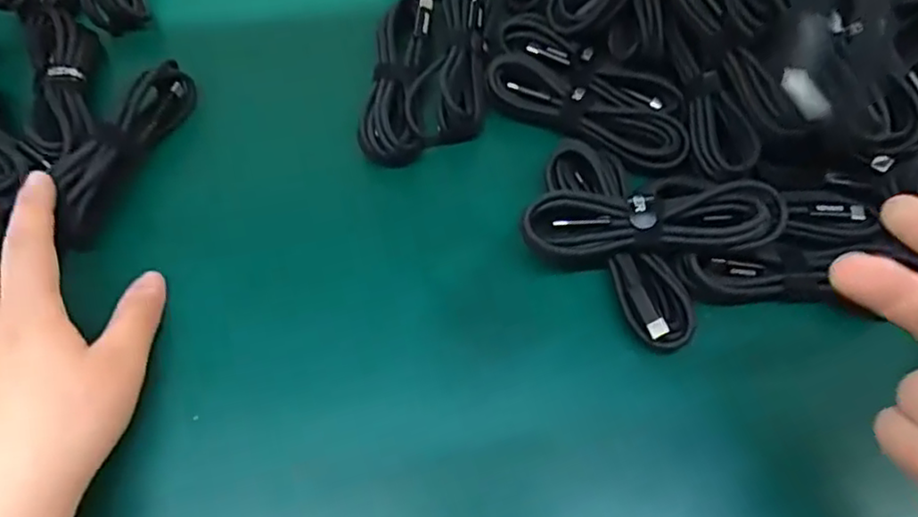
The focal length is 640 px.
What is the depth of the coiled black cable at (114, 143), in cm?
32.5
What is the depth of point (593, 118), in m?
0.343
